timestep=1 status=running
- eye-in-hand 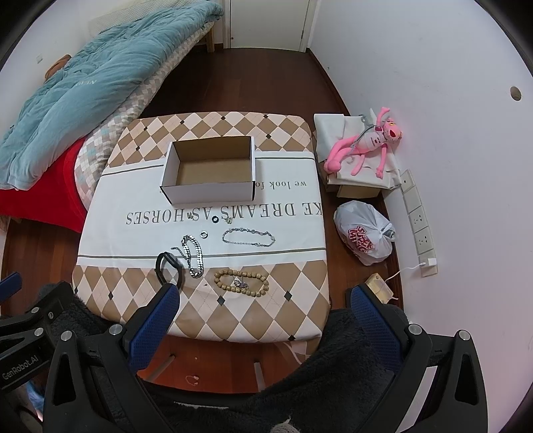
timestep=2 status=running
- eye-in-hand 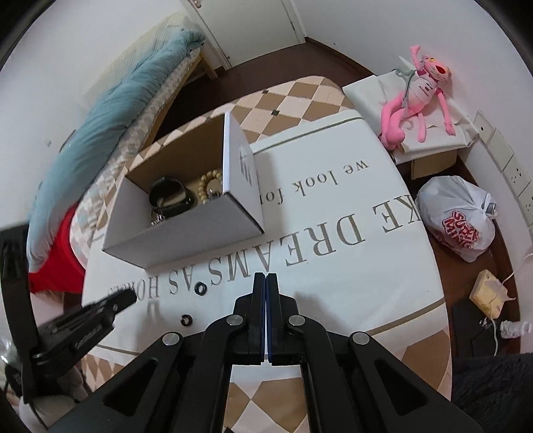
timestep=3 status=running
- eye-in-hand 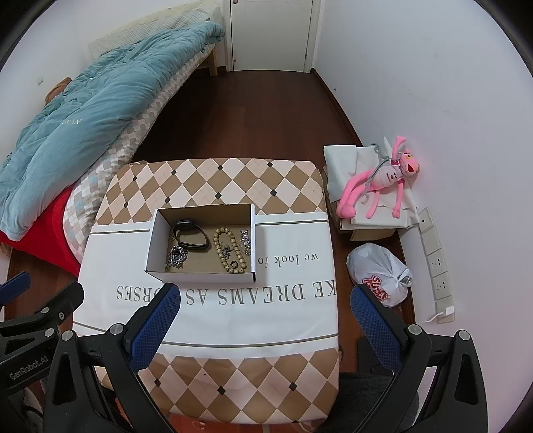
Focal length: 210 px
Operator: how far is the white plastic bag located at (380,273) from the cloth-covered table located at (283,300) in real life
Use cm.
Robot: 49.2 centimeters
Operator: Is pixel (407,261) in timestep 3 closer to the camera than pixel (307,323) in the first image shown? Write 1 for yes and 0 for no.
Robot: 0
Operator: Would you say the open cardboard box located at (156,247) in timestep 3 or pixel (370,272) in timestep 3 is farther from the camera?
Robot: pixel (370,272) in timestep 3
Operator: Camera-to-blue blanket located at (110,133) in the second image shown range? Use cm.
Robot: 46.9 centimeters
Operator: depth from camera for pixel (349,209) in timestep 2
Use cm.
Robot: 17.4 centimeters
